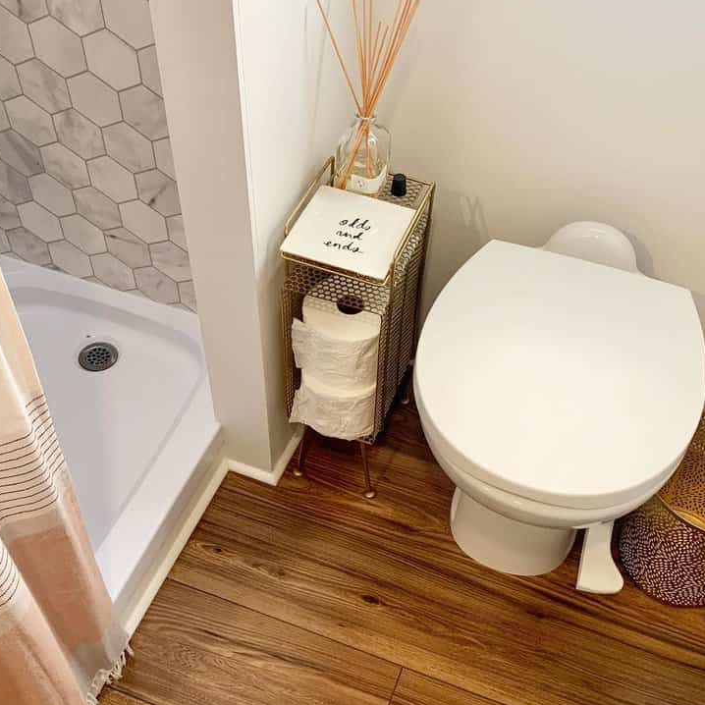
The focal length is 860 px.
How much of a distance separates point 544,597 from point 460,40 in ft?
3.06

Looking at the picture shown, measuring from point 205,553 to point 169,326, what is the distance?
49 cm

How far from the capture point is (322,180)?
140 centimetres

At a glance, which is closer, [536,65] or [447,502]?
[536,65]

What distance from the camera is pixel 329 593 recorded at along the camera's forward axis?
146 centimetres

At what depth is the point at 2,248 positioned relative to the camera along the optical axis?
6.00 ft

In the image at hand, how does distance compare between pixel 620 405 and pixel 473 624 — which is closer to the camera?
pixel 620 405

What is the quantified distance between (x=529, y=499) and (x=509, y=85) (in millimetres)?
668

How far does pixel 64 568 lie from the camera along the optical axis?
1079 mm

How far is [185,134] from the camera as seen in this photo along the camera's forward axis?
111cm

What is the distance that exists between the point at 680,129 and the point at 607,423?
0.49 metres

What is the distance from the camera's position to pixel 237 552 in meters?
1.51

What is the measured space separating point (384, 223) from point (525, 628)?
2.36 feet

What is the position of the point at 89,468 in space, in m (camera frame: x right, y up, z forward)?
(-0.49, -0.22, 1.59)

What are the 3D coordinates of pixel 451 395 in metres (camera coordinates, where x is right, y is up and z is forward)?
(0.13, -0.06, 1.16)

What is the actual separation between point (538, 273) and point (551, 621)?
596 mm

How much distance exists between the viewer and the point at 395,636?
141 centimetres

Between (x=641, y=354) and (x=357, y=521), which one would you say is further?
(x=357, y=521)

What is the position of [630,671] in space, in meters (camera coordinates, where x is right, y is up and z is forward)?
(0.46, -0.53, 1.38)

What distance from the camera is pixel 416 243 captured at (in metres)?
1.42

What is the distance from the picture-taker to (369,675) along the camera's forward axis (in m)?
1.36
